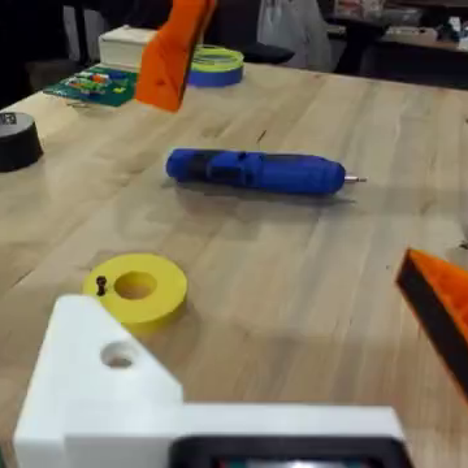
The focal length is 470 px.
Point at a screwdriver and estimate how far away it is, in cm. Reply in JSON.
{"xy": [306, 174], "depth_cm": 52.9}
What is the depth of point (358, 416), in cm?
10.0
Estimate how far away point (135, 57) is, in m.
0.966
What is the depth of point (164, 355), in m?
0.365
